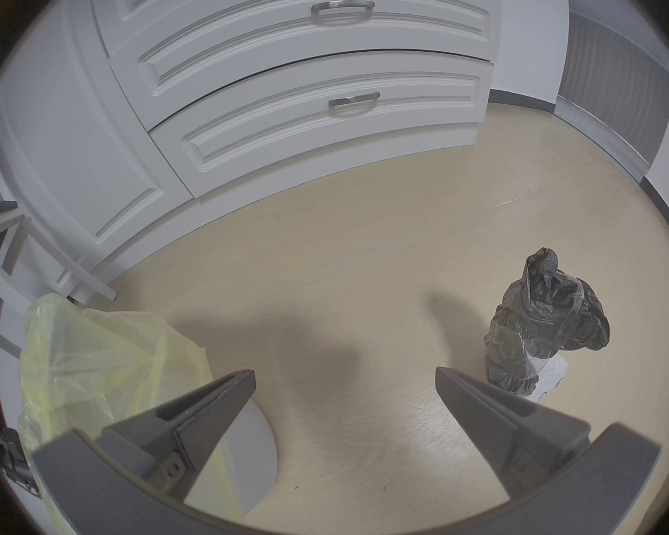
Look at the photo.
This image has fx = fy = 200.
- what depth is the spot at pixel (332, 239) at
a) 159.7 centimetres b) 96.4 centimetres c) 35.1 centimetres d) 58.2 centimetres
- c)
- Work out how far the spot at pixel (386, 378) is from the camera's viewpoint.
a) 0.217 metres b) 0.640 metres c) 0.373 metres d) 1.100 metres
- a)
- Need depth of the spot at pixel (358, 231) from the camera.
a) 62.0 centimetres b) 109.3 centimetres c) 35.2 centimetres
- c)
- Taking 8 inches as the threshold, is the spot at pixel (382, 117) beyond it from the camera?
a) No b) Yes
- b)
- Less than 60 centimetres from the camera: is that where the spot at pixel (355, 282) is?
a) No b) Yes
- b)
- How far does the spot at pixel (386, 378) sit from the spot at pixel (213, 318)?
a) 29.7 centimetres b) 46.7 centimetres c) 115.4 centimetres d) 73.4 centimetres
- a)
